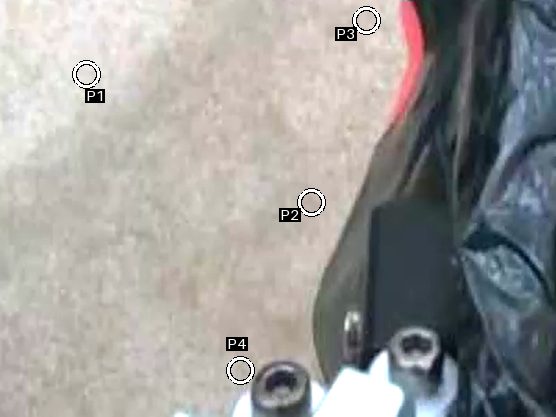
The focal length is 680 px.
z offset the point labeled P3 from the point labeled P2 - 7.7 cm
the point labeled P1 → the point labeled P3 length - 20.8 cm
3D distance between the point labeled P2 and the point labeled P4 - 10.0 cm
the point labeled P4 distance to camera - 40.2 cm
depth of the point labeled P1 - 46.7 cm
